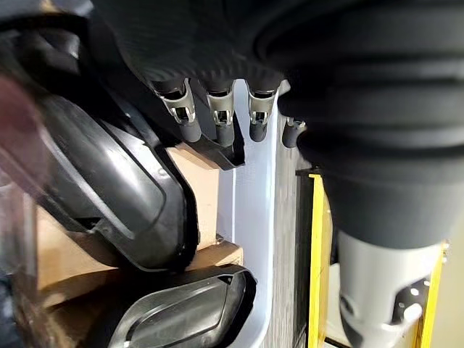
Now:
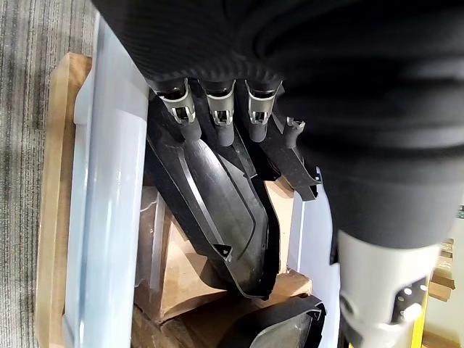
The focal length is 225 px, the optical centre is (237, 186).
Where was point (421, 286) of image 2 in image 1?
on the gripper
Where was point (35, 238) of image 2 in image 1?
out of view
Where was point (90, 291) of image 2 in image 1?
out of view
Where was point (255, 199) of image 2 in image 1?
[163, 170]
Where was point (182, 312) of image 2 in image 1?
[73, 295]
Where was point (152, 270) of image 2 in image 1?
[27, 255]
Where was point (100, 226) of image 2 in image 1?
out of view
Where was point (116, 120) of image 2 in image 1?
out of view
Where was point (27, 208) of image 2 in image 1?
out of view
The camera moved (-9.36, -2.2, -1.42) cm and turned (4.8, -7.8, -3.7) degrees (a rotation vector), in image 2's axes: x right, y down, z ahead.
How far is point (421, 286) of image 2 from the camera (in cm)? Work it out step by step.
Same point in image 1: it moves with the camera, so can't triangulate
Depth ≈ 5.9 cm
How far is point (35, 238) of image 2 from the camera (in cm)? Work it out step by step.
Same point in image 1: out of view, so can't triangulate
Depth ≈ 50.9 cm
